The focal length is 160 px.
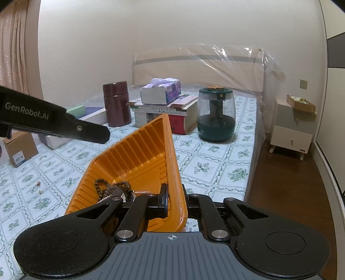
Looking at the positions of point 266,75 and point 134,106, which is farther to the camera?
point 266,75

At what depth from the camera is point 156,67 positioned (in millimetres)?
1717

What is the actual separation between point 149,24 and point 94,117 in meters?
1.65

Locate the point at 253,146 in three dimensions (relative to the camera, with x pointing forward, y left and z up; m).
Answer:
(0.431, -0.239, 0.006)

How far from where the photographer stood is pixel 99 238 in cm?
5.1

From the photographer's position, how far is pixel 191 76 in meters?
1.56

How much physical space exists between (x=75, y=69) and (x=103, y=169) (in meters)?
1.40

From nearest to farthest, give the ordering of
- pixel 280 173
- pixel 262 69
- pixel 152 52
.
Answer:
pixel 280 173 → pixel 262 69 → pixel 152 52

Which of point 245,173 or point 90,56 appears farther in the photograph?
point 90,56

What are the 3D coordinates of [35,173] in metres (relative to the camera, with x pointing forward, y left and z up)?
(0.359, 0.419, -0.076)

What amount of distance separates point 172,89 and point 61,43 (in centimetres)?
133.1

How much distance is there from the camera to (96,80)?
4.766 ft

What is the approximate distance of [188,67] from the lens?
1542 mm

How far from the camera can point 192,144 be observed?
1.547ft

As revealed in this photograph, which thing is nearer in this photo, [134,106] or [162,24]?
[134,106]

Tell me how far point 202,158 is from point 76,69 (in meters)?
1.49

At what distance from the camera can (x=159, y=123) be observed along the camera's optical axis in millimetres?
310

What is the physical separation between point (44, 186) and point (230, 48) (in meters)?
1.70

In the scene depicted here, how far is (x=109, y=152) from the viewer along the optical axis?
332mm

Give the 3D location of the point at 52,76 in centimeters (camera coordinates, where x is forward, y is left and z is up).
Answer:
(101.1, 105.2, 63.4)

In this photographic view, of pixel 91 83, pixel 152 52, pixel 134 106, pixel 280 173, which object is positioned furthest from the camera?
pixel 152 52

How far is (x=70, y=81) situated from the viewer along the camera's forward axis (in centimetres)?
118.8

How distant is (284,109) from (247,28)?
2.869 ft
